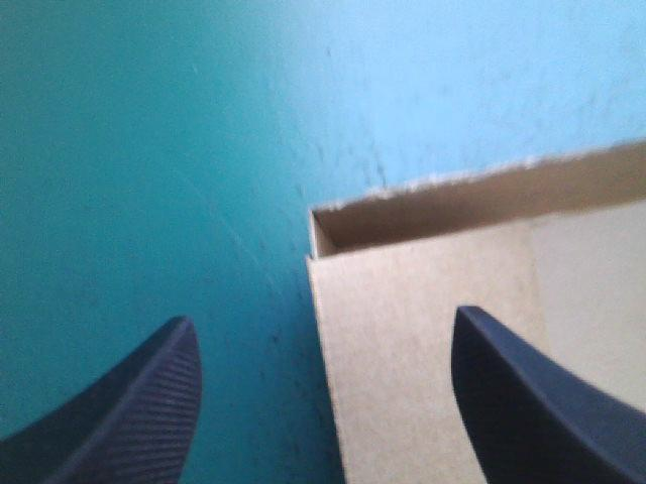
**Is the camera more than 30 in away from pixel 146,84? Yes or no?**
No

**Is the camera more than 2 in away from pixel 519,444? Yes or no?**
Yes

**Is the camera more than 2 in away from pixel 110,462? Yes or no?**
Yes

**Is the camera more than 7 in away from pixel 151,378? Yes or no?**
No

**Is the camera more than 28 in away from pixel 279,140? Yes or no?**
No

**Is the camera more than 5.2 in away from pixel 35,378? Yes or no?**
Yes

